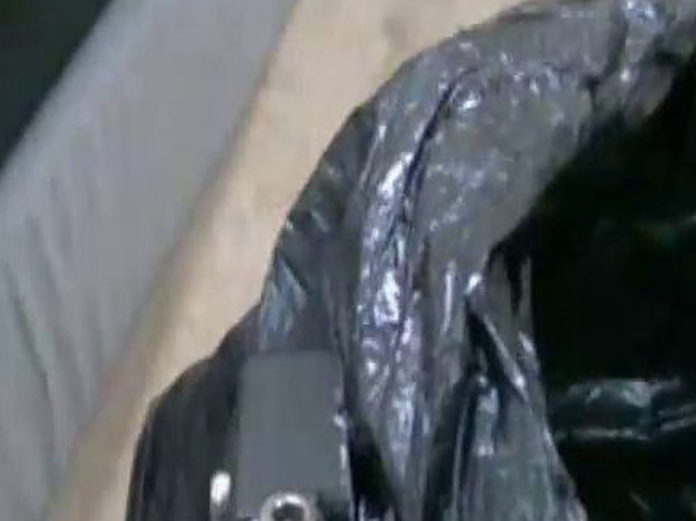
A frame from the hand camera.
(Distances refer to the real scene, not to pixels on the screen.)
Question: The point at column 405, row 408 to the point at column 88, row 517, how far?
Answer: 0.498 m.

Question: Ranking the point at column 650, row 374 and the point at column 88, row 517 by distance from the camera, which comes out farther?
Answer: The point at column 88, row 517.

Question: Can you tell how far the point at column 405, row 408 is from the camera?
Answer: 0.103 m.

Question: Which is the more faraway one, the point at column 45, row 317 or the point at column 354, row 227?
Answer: The point at column 45, row 317.

